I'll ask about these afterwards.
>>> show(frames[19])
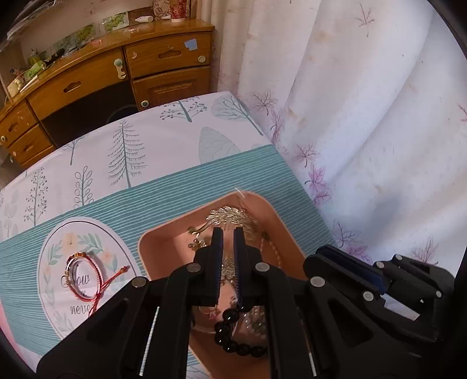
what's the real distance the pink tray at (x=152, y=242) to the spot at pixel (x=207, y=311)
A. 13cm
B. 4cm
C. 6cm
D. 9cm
D
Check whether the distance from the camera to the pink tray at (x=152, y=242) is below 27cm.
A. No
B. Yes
B
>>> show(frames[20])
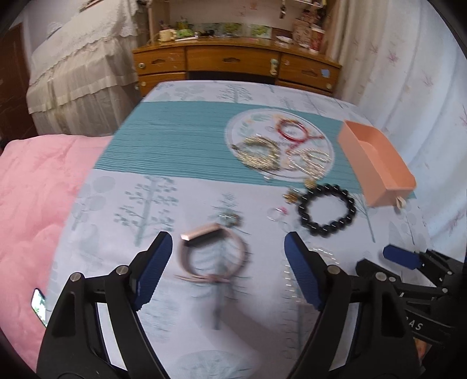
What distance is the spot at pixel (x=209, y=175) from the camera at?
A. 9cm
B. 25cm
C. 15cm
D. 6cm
B
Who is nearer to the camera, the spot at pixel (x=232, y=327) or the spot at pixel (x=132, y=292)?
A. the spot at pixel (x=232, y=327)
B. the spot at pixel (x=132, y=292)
B
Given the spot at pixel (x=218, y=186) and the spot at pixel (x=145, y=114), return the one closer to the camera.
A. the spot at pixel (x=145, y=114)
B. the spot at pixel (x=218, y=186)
B
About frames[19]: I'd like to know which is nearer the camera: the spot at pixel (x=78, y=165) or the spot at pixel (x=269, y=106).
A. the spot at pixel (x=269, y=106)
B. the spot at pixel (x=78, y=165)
B
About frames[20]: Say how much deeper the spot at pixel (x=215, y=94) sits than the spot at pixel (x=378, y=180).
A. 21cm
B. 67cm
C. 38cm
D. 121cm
A
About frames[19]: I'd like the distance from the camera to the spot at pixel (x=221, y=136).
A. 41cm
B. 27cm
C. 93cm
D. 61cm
B
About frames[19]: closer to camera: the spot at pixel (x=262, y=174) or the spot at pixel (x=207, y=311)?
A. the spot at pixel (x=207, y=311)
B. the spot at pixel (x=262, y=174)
A
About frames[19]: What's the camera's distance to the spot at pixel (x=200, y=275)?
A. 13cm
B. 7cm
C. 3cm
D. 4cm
B
